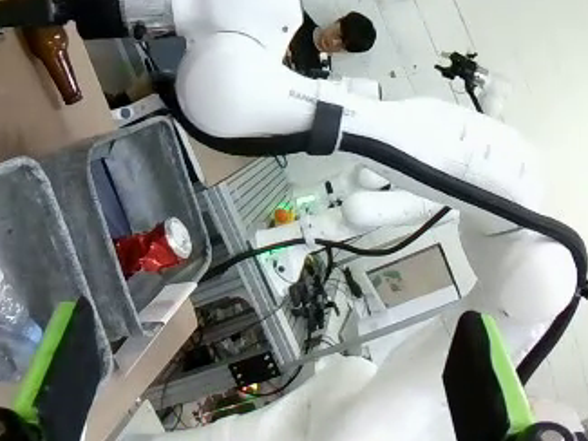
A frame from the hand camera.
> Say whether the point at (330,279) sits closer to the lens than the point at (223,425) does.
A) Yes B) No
B) No
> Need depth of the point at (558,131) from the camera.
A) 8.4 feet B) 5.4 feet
A) 8.4 feet
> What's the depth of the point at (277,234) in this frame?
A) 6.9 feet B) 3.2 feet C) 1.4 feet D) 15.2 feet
A) 6.9 feet
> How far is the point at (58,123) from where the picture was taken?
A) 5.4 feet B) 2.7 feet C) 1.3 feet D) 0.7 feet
B) 2.7 feet
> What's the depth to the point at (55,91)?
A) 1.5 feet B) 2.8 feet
B) 2.8 feet
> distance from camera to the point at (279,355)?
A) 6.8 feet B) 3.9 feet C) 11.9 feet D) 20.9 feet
A) 6.8 feet
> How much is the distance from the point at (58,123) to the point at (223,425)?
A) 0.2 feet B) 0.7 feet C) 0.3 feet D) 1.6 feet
D) 1.6 feet
